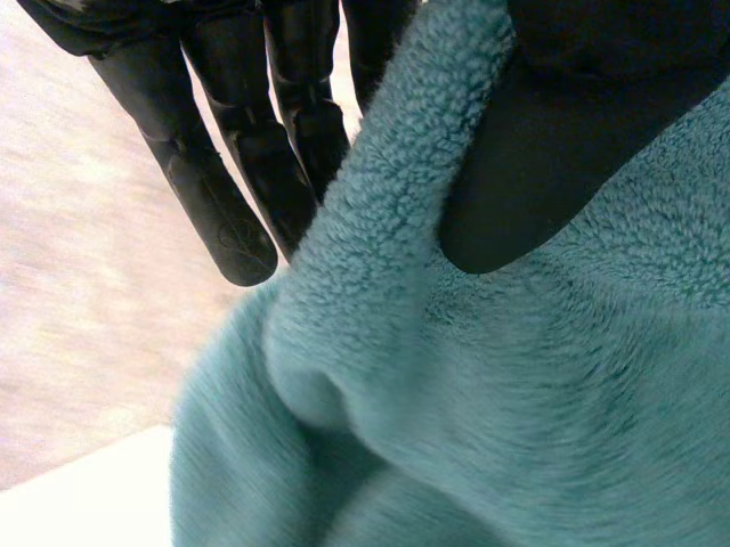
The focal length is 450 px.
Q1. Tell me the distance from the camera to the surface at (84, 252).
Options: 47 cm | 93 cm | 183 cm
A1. 47 cm

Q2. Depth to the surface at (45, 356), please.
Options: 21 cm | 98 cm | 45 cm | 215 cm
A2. 45 cm

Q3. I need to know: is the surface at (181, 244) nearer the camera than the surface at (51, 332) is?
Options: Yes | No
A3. No

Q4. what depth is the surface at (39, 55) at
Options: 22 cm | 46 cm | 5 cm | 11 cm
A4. 46 cm

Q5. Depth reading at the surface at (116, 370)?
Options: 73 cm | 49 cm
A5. 49 cm

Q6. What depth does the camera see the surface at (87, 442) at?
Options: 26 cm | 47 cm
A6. 47 cm

